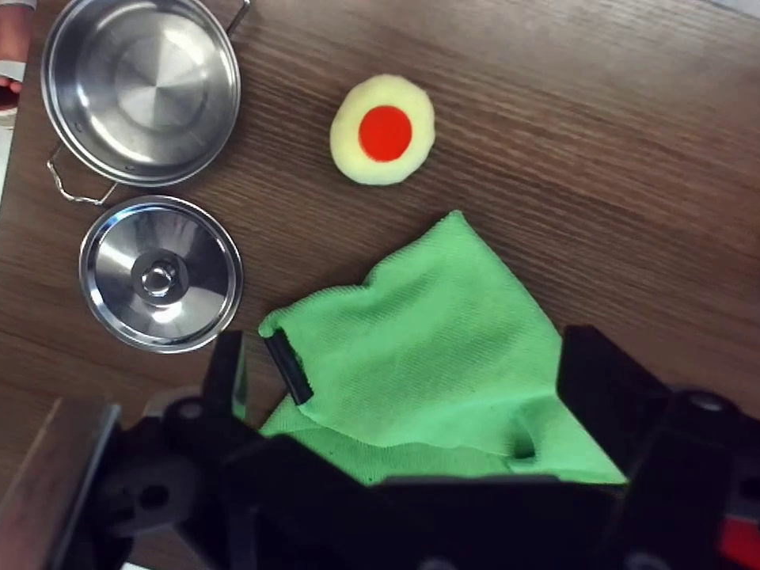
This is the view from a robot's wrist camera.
How far is the yellow-and-red toy located at (382, 130) from the green cloth located at (433, 340)?
[A] 4.8 inches
[B] 2.5 inches
A
Guess how far the yellow-and-red toy located at (382, 130) is from the lens.
[A] 7.5 inches
[B] 11.1 inches
B
What width must the gripper clear to close on the yellow-and-red toy located at (382, 130)?
[A] 2.0 inches
[B] 1.3 inches
A
At what distance from the camera does the steel pot located at (140, 87) appear?
[A] 19.0 inches
[B] 29.5 inches
[C] 12.2 inches
[D] 45.9 inches
C
